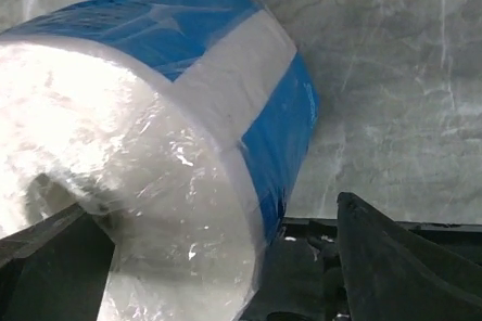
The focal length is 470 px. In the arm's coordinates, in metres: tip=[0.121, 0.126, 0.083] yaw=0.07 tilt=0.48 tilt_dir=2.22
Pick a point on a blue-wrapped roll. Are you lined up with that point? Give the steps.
Blue-wrapped roll: pixel (132, 163)
Where the gripper would land: (224, 197)
Offset right in the picture ≈ -0.014 m
Offset up in the picture ≈ 0.025 m
Picture right, in the arm's axes = (cos(yaw), sin(yaw)) = (cos(0.07), sin(0.07)) = (0.998, 0.070)
Picture up, in the arm's axes = (-sin(yaw), cos(yaw)) = (-0.070, 0.998)
Move = offset right × picture right + offset up × picture up = -0.014 × (0.998, 0.070) + 0.025 × (-0.070, 0.998) = (-0.016, 0.024) m
New position = tip + move = (0.121, 0.126) + (-0.016, 0.024) = (0.105, 0.150) m
Length of the move = √((-0.016)² + 0.024²) = 0.029 m
Lined up (within 0.02 m)? 0.029 ≥ 0.02, so no
